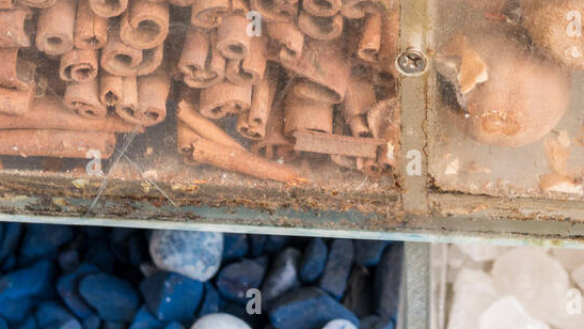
From the lens, the blue stone at pixel (308, 312) is about 459 mm away.
Going straight from the display compartment at pixel (161, 302) to the blue stone at pixel (308, 312) covers 40 mm.
The display compartment at pixel (161, 302) is at a depth of 464 mm.
